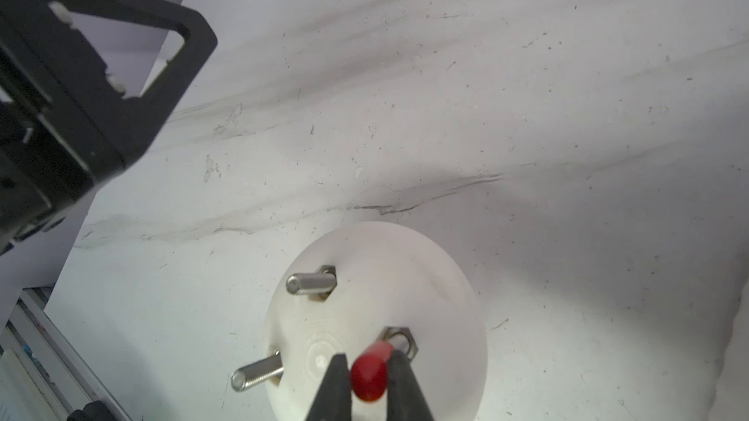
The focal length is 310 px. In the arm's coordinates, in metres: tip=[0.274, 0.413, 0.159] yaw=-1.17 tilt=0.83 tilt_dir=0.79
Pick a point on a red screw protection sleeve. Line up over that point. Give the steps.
Red screw protection sleeve: pixel (369, 377)
Where the gripper would land: (366, 369)
Error right in the image ≈ 0.004 m
Error up in the image ≈ 0.000 m
Image right, in the arm's axes = (cos(yaw), sin(yaw)) = (cos(-1.17), sin(-1.17)) = (0.390, -0.921)
Image up, in the arm's axes = (-sin(yaw), cos(yaw)) = (0.921, 0.390)
Move = error right * image right + error up * image up = 0.004 * (0.390, -0.921) + 0.000 * (0.921, 0.390) = (0.002, -0.004) m
Goal = tip + move = (0.274, 0.413) + (0.002, -0.004) = (0.276, 0.409) m
Length of the move = sqrt(0.002^2 + (-0.004)^2) = 0.004 m
Lined up before moving (within 0.02 m)? 0.004 < 0.02, so yes
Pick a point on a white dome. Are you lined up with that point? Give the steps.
White dome: pixel (431, 295)
Where the gripper would land: (366, 369)
Error right in the image ≈ 0.013 m
Error up in the image ≈ 0.020 m
Image right, in the arm's axes = (cos(yaw), sin(yaw)) = (cos(-1.17), sin(-1.17)) = (0.390, -0.921)
Image up, in the arm's axes = (-sin(yaw), cos(yaw)) = (0.921, 0.390)
Move = error right * image right + error up * image up = 0.013 * (0.390, -0.921) + 0.020 * (0.921, 0.390) = (0.023, -0.004) m
Goal = tip + move = (0.274, 0.413) + (0.023, -0.004) = (0.297, 0.409) m
Length of the move = sqrt(0.023^2 + (-0.004)^2) = 0.023 m
Lined up (within 0.02 m)? 0.023 >= 0.02, so no
